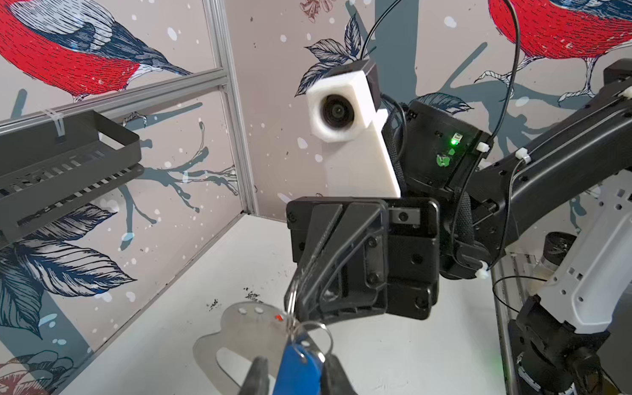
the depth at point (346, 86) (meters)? 0.157
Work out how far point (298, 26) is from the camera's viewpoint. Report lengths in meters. 0.678
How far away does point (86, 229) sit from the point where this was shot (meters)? 0.534
